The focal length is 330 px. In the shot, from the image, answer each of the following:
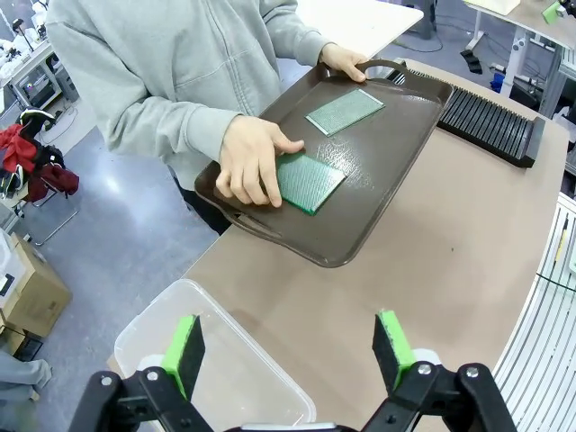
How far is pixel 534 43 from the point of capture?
90.96 inches

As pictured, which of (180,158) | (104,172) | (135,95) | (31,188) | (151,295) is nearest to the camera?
(135,95)

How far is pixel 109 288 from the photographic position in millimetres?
1625

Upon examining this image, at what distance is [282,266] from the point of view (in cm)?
62.1

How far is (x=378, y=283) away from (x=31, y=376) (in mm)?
1877

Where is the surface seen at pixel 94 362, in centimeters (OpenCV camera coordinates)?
(-103.6, 75.3, 139.5)

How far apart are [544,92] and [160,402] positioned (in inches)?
103.65

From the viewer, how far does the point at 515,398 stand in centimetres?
49.8

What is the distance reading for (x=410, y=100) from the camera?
0.52 m

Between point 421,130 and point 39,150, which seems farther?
point 39,150

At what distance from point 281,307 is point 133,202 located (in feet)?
5.62

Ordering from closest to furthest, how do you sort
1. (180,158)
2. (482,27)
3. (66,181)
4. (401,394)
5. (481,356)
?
(401,394) < (481,356) < (180,158) < (66,181) < (482,27)

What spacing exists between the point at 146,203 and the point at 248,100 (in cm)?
151.0

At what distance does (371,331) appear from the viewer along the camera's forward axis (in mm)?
525

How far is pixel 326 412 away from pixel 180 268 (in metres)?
1.31

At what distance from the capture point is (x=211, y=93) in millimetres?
584

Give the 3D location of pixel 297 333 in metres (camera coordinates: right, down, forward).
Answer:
(0.015, 0.198, 0.548)

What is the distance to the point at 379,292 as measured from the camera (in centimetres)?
55.9

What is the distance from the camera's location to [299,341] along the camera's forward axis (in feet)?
1.77

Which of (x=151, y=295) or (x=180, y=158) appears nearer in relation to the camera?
(x=180, y=158)

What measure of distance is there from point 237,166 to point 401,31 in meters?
0.98

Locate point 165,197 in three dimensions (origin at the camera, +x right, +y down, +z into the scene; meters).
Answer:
(-0.766, -0.143, 1.911)

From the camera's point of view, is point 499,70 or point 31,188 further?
point 499,70
